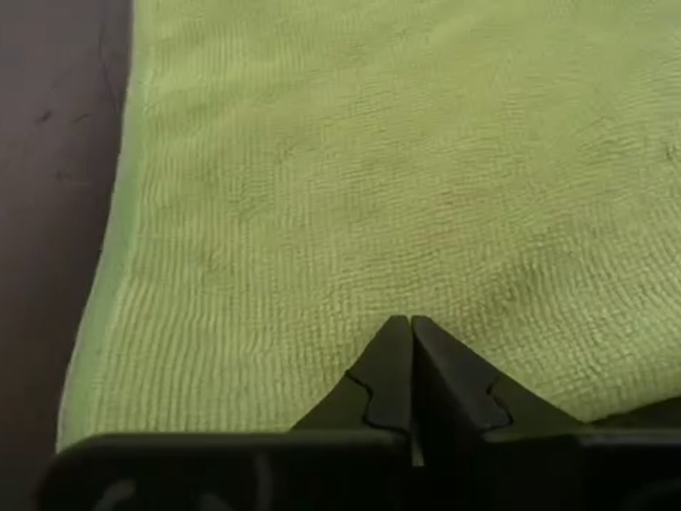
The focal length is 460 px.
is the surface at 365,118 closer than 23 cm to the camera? yes
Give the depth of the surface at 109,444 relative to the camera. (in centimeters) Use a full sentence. The camera's distance to the surface at 109,444 comes out to 3.6 cm.
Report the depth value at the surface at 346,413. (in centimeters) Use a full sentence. The camera sees the surface at 346,413 at a depth of 6.2 cm.
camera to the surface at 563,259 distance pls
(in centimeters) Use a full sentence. Seen from the camera, the surface at 563,259 lies at a depth of 11.7 cm.
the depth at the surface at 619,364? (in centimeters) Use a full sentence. The z-distance from the camera to the surface at 619,364 is 10.3 cm.
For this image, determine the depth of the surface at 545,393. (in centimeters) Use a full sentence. The z-distance from the camera to the surface at 545,393 is 10.4 cm.
